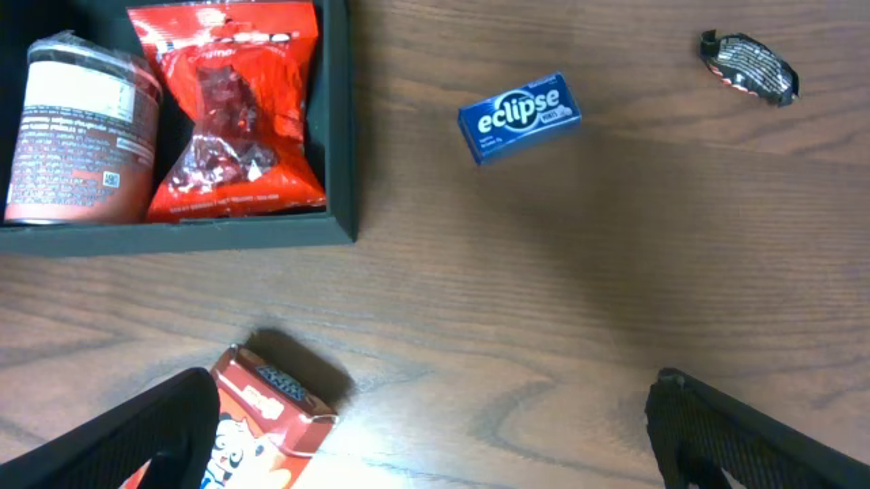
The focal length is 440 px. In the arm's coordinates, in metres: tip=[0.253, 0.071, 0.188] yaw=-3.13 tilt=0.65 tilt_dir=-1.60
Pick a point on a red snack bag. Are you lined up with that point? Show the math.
Red snack bag: at (227, 49)
Where the gripper would land, going straight down: (420, 362)
Error right in the picture ≈ -0.125 m
Error up in the picture ≈ 0.191 m
Picture right, in the arm's axes = (cos(yaw), sin(yaw)) = (cos(-3.13), sin(-3.13)) = (-1.000, -0.012)
Picture up, in the arm's axes = (-sin(yaw), cos(yaw)) = (0.012, -1.000)
Move = error right × picture right + error up × picture up = -0.125 × (-1.000, -0.012) + 0.191 × (0.012, -1.000) = (0.127, -0.190) m
Goal = tip + move = (0.253, 0.071) + (0.127, -0.190) = (0.380, -0.119) m
Length of the move = √(0.127² + (-0.190)²) = 0.229 m
Lined up (within 0.02 m)? 0.229 ≥ 0.02, so no
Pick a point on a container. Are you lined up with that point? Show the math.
Container: at (83, 160)
Where the gripper would land, going straight down: (420, 362)
Error right in the picture ≈ -0.184 m
Error up in the picture ≈ 0.106 m
Picture right, in the arm's axes = (cos(yaw), sin(yaw)) = (cos(-3.13), sin(-3.13)) = (-1.000, -0.012)
Picture up, in the arm's axes = (-sin(yaw), cos(yaw)) = (0.012, -1.000)
Move = error right × picture right + error up × picture up = -0.184 × (-1.000, -0.012) + 0.106 × (0.012, -1.000) = (0.185, -0.104) m
Goal = tip + move = (0.253, 0.071) + (0.185, -0.104) = (0.438, -0.033) m
Length of the move = √(0.185² + (-0.104)²) = 0.212 m
Lined up (within 0.02 m)? 0.212 ≥ 0.02, so no
